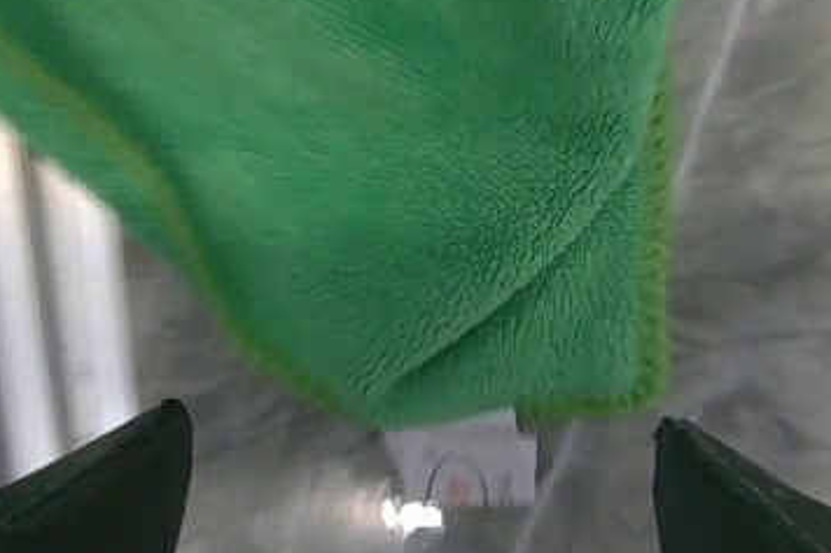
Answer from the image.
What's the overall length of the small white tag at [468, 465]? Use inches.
I make the small white tag at [468, 465] about 1.0 in.
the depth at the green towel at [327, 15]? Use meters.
Depth: 0.130 m.
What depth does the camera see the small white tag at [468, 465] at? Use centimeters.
Roughly 16.6 cm.
